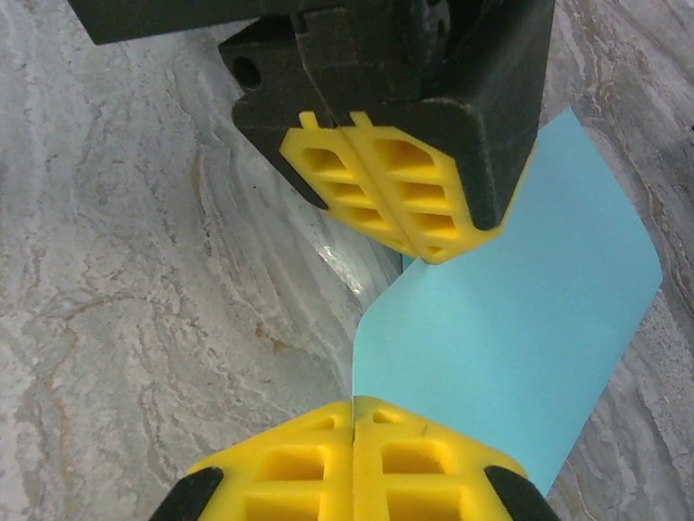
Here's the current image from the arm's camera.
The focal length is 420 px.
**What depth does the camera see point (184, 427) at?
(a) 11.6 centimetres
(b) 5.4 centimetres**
a

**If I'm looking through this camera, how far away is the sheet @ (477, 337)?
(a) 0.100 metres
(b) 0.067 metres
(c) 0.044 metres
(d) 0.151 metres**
d

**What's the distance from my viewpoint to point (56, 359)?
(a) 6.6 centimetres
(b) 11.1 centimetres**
b

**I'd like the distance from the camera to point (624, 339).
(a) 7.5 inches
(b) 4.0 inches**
a

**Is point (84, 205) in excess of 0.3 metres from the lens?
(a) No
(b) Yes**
a

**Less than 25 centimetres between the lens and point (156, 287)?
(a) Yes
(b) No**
a

